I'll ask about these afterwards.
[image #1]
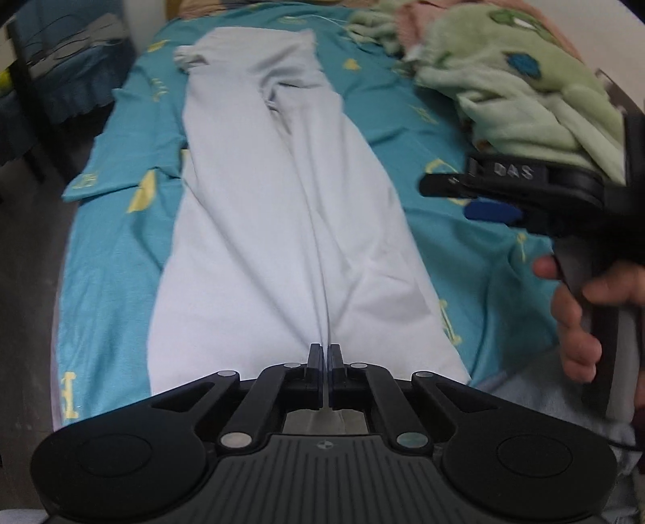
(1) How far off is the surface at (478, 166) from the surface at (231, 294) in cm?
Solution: 20.1 cm.
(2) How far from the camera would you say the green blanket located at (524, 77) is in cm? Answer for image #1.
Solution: 30.5 cm.
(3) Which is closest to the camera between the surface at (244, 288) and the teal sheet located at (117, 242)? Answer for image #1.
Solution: The surface at (244, 288).
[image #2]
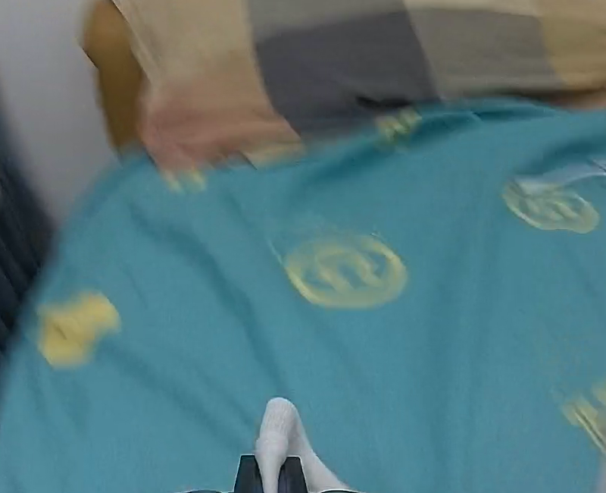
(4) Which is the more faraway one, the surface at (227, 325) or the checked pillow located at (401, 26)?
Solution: The checked pillow located at (401, 26).
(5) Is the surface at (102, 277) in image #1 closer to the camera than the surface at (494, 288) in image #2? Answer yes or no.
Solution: Yes.
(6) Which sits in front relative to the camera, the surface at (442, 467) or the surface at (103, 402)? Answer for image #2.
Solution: The surface at (442, 467).
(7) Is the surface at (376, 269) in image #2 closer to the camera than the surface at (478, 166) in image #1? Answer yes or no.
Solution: No.
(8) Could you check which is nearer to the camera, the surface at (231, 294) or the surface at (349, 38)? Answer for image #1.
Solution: The surface at (231, 294).
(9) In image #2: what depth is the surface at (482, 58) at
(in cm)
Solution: 55.0 cm.
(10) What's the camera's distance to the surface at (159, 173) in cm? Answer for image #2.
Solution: 50.3 cm.
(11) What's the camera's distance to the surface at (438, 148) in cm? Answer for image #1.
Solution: 39.9 cm.
